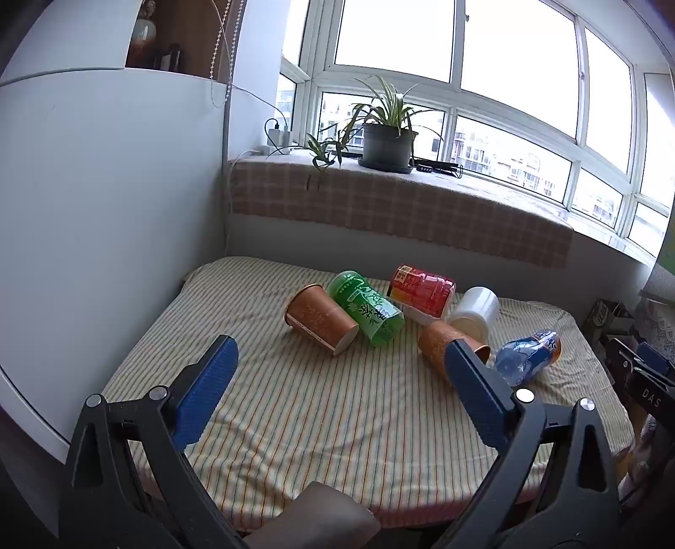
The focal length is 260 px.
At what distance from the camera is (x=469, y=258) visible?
0.570 m

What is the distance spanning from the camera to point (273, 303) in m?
0.408

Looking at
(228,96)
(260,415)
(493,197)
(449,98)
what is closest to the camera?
(260,415)

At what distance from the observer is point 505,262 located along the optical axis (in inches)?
22.01

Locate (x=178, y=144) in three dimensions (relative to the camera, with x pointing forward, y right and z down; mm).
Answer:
(375, -298, -231)

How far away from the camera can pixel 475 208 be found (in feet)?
1.698

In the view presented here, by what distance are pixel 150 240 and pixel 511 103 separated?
5.214 ft

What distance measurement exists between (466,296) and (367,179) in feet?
1.019

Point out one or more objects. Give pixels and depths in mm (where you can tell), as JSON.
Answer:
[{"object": "blue-and-orange cup", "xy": [530, 353], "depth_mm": 266}, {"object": "white wall panel", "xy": [106, 211]}, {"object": "checked cover", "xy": [380, 207], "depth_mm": 551}, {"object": "green cup", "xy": [367, 311], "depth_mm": 345}, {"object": "red cup", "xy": [422, 289], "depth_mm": 370}, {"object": "white cup", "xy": [475, 313], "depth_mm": 330}]

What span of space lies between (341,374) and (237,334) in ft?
0.499

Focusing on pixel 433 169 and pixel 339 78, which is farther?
pixel 339 78

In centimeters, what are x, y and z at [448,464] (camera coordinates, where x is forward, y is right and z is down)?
(19.7, 11.4, 20.5)

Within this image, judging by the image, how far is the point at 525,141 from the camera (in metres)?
1.021

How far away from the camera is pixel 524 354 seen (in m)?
0.265

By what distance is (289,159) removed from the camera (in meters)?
0.598

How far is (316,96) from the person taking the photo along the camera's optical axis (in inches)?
41.04

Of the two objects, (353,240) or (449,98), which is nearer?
(353,240)

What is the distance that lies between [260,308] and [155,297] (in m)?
0.222
